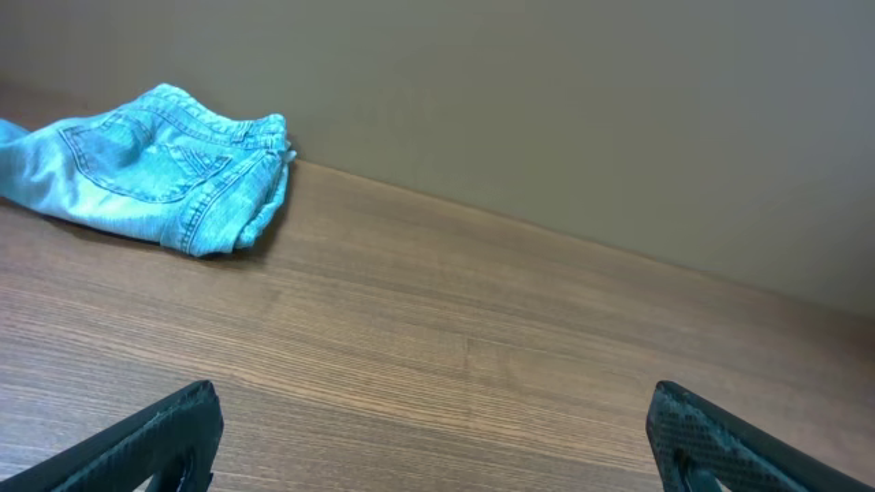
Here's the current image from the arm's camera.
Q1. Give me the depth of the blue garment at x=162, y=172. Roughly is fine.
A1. It's roughly 42 cm from the lens.

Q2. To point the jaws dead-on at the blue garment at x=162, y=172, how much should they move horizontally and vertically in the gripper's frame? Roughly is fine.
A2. Shift 27 cm to the left and 5 cm down.

